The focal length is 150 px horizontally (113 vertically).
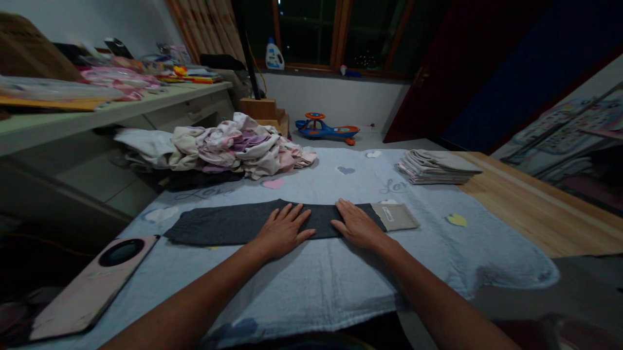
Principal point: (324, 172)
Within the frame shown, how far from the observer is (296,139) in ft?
7.181

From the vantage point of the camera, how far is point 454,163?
1.615 feet

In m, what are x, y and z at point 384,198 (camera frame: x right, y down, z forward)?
(0.194, 0.110, 0.486)

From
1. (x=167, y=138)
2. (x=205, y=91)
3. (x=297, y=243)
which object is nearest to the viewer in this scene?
(x=297, y=243)

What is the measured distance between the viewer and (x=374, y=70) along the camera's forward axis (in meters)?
1.912

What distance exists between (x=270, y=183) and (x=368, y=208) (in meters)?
0.329

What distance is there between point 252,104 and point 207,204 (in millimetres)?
779

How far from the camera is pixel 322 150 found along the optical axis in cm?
73.8

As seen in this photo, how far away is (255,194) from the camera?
0.456 meters

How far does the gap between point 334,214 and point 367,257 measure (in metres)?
0.139

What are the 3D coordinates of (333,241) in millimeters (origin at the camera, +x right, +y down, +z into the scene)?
(20, 212, 350)

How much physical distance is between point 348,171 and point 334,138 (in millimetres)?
1461

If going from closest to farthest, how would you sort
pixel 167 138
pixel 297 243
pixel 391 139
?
pixel 297 243, pixel 167 138, pixel 391 139

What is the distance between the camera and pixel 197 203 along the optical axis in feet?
1.363

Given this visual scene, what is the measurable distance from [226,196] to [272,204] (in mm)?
143

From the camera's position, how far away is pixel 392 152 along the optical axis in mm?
732

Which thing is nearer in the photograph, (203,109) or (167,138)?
(167,138)

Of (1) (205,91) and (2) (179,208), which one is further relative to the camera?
(1) (205,91)

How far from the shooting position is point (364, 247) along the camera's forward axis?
0.969 ft

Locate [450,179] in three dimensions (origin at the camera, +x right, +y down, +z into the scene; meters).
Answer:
(0.427, 0.029, 0.510)

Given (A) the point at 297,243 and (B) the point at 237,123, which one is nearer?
(A) the point at 297,243

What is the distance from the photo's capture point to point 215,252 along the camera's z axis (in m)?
0.308

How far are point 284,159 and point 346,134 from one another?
5.098 ft
